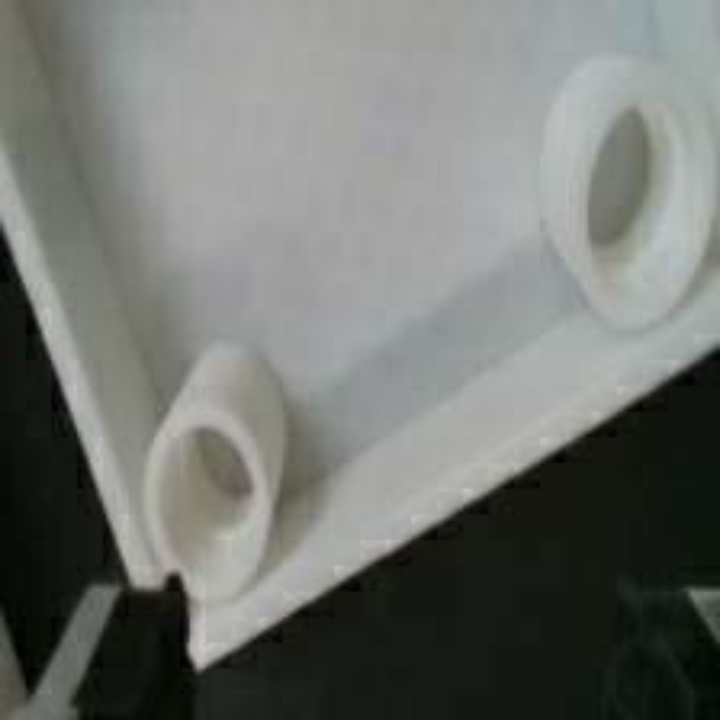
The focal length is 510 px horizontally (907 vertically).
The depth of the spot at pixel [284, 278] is 0.148m.
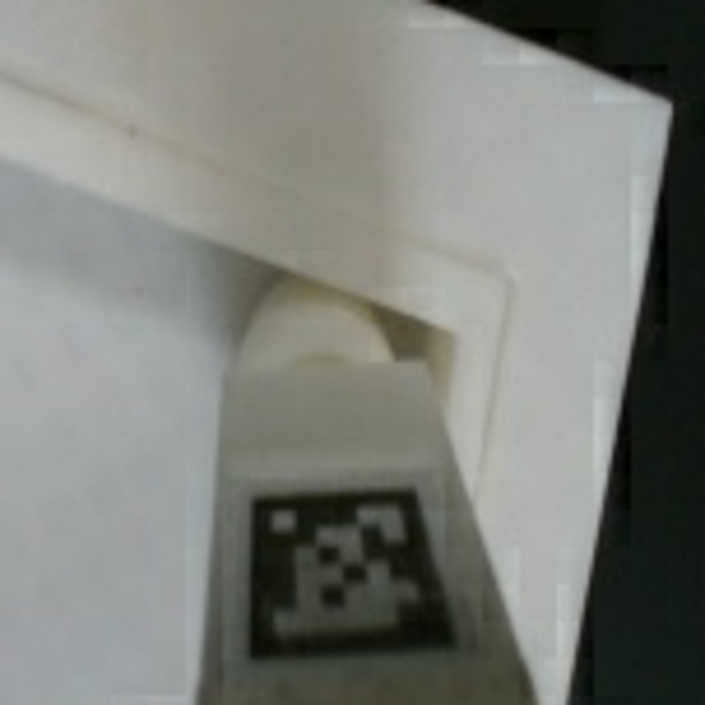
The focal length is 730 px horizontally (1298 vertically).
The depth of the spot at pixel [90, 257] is 0.139m.
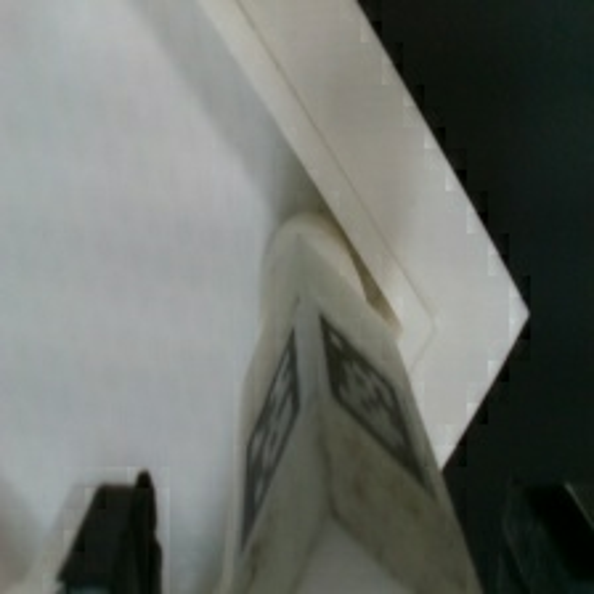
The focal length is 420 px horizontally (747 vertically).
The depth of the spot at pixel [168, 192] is 0.139m.
